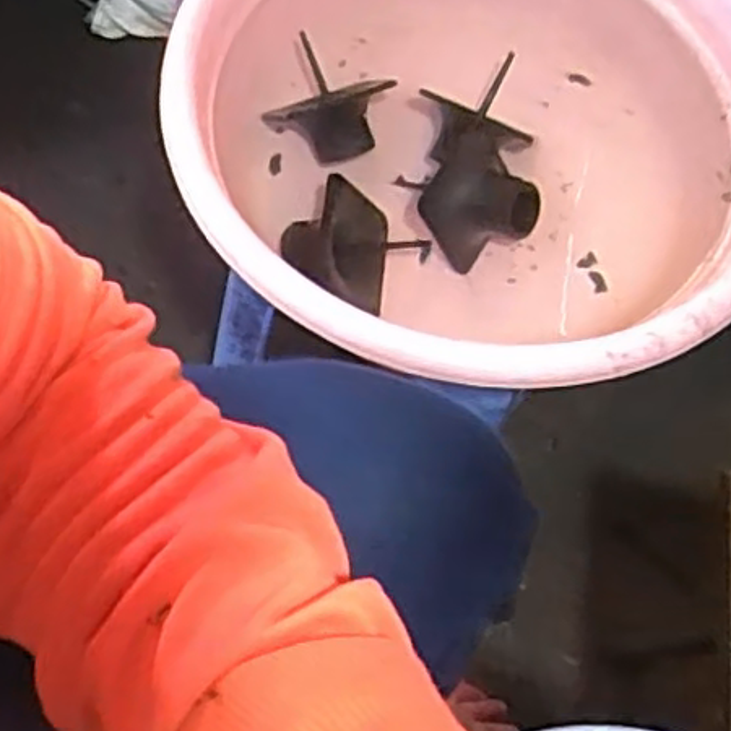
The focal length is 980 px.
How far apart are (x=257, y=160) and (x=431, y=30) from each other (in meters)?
0.184

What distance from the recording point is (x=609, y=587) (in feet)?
3.694

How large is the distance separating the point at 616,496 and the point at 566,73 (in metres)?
0.541

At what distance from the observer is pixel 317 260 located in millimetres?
694

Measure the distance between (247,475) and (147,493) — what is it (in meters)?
0.029

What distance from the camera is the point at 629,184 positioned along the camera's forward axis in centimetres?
77.5

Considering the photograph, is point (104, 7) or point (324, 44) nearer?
point (324, 44)

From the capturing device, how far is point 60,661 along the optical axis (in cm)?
27.6

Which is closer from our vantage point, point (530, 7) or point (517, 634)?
point (530, 7)

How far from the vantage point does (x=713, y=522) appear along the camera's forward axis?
3.613ft

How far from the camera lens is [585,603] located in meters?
1.130

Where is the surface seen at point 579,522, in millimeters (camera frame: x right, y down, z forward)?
(246, 181, 1164)

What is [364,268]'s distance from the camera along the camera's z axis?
0.721 metres

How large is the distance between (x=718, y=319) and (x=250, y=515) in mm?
431

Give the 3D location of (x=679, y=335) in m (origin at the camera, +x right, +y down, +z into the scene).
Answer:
(0.187, -0.018, 0.600)

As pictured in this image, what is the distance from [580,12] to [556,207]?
0.165 meters

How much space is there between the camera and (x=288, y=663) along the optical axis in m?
0.240

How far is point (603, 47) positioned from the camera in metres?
0.776

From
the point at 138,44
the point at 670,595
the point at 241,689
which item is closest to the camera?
the point at 241,689

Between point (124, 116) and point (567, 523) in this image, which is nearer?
point (567, 523)

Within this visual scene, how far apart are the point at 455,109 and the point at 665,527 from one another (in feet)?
1.936

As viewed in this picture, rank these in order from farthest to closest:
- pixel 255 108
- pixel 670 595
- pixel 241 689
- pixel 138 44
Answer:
pixel 138 44, pixel 670 595, pixel 255 108, pixel 241 689

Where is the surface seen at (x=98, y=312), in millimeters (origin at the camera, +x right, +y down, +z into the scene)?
(-85, -17, 304)
